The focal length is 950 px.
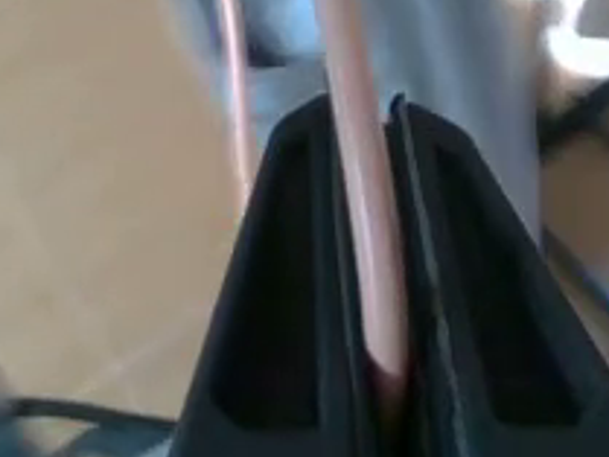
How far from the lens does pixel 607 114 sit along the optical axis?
3.884ft

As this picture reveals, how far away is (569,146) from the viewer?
3.866 feet

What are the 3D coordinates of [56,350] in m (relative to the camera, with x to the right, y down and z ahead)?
(-0.326, 0.161, 1.269)

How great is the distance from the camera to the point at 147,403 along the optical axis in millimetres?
1206

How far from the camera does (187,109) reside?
138.8 cm

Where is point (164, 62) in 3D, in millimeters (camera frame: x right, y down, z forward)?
(-210, -252, 1435)

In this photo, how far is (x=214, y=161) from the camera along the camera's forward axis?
1345 millimetres

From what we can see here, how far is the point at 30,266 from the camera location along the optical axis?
1.331m

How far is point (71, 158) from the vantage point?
1394mm

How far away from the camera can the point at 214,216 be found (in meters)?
1.300

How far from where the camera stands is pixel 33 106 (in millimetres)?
1449
